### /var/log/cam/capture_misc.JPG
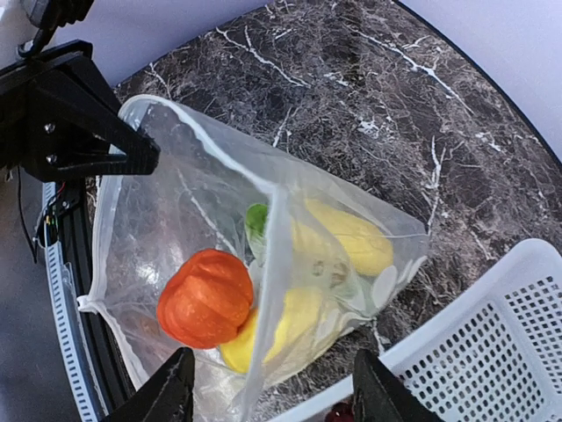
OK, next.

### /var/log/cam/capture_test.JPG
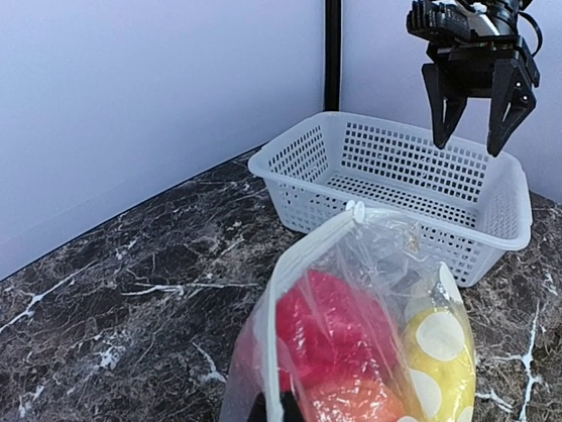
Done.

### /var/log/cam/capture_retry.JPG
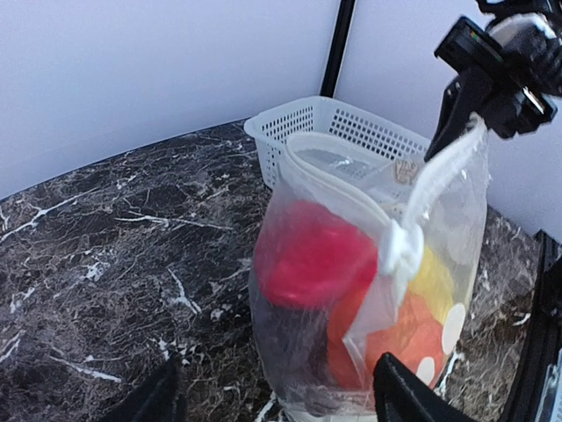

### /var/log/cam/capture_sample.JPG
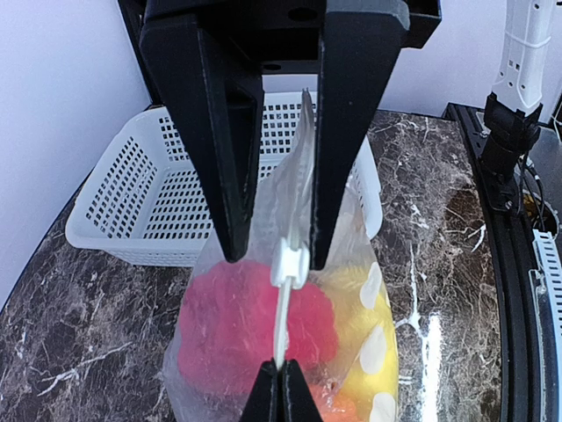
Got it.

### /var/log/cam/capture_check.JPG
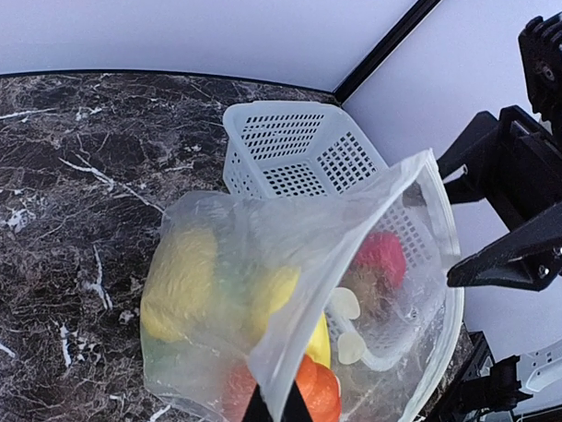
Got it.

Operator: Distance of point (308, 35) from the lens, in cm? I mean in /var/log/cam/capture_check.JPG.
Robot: 59.9
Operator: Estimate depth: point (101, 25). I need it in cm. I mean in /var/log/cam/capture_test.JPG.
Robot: 42.3
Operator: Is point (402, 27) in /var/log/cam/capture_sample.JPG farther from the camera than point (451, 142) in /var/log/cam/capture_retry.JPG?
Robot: No
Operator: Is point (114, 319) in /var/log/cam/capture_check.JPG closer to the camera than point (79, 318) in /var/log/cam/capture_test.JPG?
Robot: Yes
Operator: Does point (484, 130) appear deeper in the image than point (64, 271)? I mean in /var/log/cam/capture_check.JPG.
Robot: No
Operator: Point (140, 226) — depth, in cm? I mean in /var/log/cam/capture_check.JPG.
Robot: 33.5
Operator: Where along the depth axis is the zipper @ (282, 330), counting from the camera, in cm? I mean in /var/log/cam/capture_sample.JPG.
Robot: 8.9
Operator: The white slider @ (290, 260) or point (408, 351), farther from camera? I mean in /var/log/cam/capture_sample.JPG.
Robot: point (408, 351)
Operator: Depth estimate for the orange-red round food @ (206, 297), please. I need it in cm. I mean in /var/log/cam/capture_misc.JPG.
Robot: 19.9
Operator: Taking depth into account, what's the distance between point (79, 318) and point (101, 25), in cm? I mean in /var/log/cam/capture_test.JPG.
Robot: 41.7
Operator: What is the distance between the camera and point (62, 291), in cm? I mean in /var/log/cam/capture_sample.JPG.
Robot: 36.0
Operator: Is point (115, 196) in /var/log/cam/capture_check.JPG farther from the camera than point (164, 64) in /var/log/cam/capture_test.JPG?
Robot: No
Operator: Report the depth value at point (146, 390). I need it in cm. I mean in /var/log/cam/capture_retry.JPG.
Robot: 6.9
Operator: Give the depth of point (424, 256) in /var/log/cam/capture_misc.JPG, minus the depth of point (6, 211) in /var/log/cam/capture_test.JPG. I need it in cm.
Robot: -8.5
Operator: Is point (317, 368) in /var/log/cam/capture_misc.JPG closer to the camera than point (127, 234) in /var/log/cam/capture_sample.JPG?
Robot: Yes
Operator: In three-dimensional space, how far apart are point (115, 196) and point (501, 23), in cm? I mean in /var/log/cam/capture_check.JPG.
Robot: 81.3
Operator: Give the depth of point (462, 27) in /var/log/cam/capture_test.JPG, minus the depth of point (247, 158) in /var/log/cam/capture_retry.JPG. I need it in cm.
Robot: -33.5
